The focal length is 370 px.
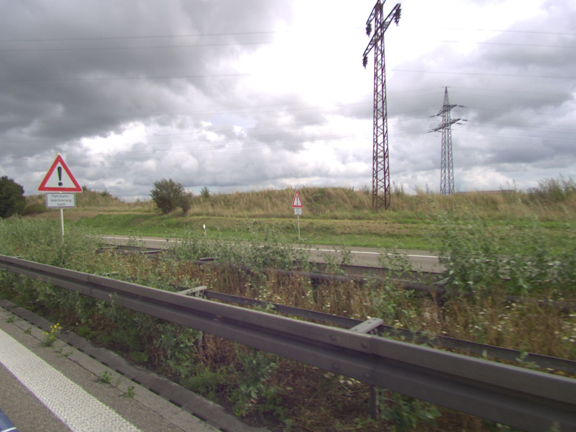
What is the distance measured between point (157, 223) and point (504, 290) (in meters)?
33.9

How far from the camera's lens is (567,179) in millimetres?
21903

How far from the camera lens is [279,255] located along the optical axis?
5.39 m

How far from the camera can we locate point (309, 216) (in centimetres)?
2648

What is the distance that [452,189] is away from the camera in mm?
29458

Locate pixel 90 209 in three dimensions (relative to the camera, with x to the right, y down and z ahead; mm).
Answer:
(-30657, -985, 55673)

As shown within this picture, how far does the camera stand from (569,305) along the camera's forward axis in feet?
9.82

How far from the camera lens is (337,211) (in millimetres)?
29399

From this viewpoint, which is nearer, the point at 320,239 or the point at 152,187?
the point at 320,239

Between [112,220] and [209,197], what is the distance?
11.2 metres

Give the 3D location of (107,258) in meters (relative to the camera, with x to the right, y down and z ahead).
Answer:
(-4.50, 1.02, 8.99)

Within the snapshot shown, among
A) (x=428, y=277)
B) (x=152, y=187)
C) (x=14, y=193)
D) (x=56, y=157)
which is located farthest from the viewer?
(x=14, y=193)

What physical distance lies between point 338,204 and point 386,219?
311 inches

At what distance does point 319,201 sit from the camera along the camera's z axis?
104 feet

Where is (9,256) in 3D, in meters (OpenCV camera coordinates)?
(-6.15, 0.87, 7.84)

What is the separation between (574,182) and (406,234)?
35.4ft

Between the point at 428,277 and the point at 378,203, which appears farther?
the point at 378,203

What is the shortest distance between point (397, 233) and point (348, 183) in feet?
46.8

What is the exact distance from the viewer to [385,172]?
84.9 ft

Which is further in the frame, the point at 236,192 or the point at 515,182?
the point at 236,192

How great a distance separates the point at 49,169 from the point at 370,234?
1534cm

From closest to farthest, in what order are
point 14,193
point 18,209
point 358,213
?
1. point 358,213
2. point 18,209
3. point 14,193

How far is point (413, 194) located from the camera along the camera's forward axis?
29734 mm
